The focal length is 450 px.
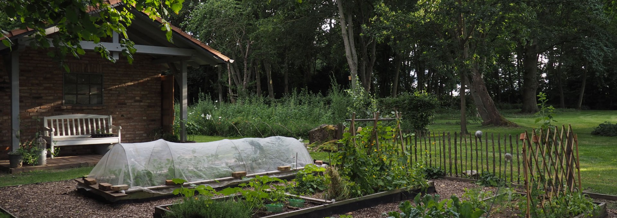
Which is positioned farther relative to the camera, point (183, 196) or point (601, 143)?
point (601, 143)

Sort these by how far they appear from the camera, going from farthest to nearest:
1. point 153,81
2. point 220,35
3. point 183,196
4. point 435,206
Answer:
1. point 220,35
2. point 153,81
3. point 183,196
4. point 435,206

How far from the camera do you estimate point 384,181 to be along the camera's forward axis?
21.5 ft

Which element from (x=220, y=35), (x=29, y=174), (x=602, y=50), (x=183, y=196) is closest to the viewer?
(x=183, y=196)

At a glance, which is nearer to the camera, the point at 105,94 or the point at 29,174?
the point at 29,174

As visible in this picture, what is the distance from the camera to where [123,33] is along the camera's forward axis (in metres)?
5.84

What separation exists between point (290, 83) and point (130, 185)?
114 ft

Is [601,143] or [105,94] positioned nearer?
[105,94]

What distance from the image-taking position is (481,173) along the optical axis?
25.8 feet

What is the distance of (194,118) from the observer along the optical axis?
2009 cm

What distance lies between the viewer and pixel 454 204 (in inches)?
174

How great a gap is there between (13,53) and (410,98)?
1165cm

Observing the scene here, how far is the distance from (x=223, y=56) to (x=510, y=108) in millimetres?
34663

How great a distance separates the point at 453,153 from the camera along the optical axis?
1302 cm

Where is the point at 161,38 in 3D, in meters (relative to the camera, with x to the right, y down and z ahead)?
(-3.91, -1.88, 12.02)

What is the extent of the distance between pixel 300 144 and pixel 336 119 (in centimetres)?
762

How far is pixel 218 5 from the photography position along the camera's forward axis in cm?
2838

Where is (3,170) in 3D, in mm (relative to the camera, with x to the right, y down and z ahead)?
(-6352, 1286, 9398)

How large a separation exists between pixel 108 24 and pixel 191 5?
32.0 metres

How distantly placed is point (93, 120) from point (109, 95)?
32.4 inches

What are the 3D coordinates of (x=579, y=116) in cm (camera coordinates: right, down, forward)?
(1789, 47, 2980)

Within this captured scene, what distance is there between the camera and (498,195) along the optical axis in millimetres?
5090

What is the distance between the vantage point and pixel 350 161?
246 inches
